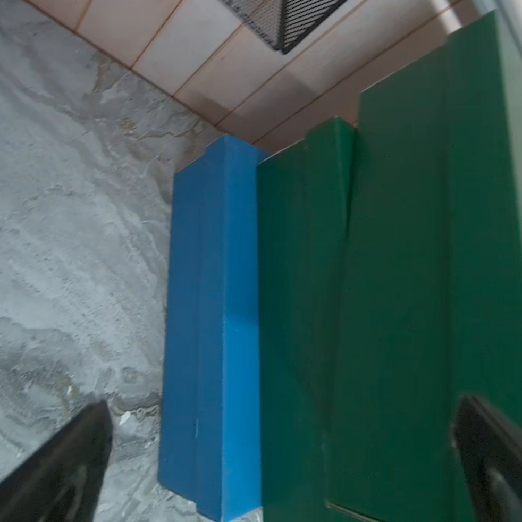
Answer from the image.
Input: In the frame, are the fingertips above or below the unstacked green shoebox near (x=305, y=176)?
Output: Below
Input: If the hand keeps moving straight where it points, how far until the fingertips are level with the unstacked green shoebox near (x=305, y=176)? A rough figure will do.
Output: 0.26 meters
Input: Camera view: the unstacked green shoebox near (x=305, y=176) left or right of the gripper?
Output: Right
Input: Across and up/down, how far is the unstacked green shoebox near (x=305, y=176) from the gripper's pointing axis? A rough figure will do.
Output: Right: 0.02 meters, then down: 0.04 meters
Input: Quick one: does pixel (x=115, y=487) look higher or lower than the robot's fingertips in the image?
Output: Lower
